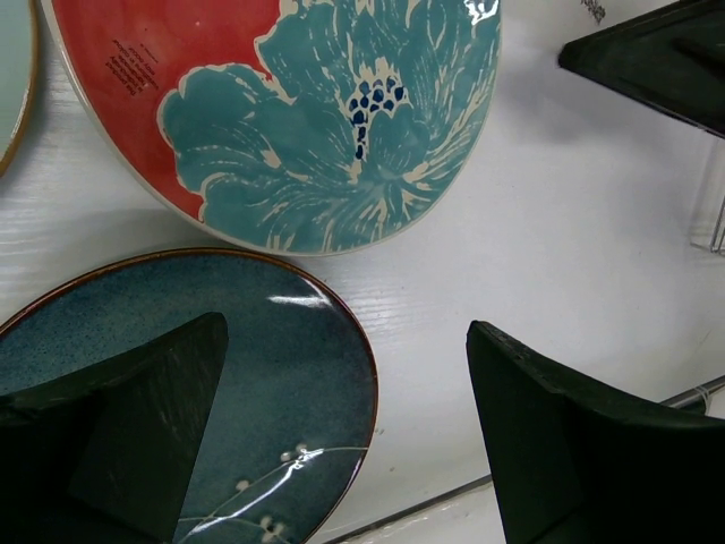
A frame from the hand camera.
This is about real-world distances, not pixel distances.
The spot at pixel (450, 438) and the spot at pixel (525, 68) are 27.9 cm apart.
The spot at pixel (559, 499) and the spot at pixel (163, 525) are 9.0 cm apart.
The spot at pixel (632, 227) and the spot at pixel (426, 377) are 24.8 cm apart.
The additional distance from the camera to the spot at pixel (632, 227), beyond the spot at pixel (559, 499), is 32.7 cm.
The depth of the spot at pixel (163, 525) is 10.6 cm.
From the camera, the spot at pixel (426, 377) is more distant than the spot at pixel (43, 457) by 26.0 cm.
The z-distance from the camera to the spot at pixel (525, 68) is 29.3 cm.
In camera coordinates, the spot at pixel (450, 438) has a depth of 35.9 cm.
